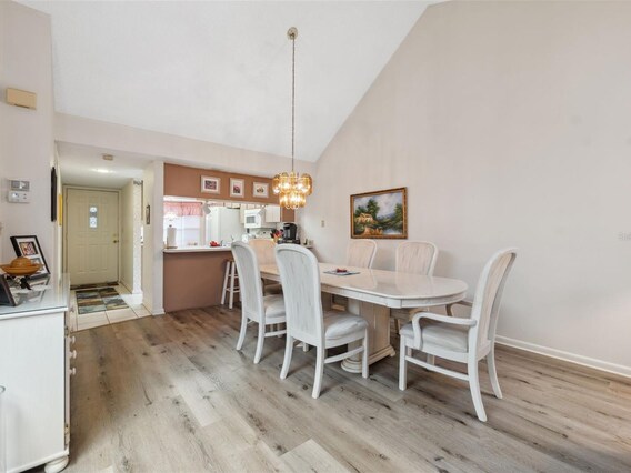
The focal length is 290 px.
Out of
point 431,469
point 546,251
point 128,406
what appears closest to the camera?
point 431,469

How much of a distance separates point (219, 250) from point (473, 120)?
11.9 ft

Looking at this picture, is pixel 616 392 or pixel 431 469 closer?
pixel 431 469

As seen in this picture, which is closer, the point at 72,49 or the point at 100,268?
the point at 72,49

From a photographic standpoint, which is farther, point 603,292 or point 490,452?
point 603,292

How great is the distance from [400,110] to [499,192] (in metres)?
1.63

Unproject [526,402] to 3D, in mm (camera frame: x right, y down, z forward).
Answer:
(1382, 1097, 1969)

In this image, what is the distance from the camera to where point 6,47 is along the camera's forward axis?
6.53 ft

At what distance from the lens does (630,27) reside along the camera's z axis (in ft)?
7.75

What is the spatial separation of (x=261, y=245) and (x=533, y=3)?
11.6 feet

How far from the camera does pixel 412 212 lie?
3.70m

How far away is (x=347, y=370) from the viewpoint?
93.2 inches

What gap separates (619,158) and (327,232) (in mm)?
3372

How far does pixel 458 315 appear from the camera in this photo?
10.8ft

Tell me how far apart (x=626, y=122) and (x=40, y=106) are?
4.57 meters

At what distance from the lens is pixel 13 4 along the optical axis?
202cm

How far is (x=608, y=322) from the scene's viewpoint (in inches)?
97.1

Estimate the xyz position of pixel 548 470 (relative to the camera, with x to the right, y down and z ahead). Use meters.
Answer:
(1.10, 1.11, 1.42)

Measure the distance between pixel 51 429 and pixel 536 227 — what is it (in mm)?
3731

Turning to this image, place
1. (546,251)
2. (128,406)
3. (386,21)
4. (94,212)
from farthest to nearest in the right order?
1. (94,212)
2. (386,21)
3. (546,251)
4. (128,406)

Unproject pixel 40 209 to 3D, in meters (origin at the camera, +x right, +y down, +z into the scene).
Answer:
(-2.14, -0.21, 2.12)

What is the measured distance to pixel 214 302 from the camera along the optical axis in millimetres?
4265

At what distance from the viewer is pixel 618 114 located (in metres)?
2.42
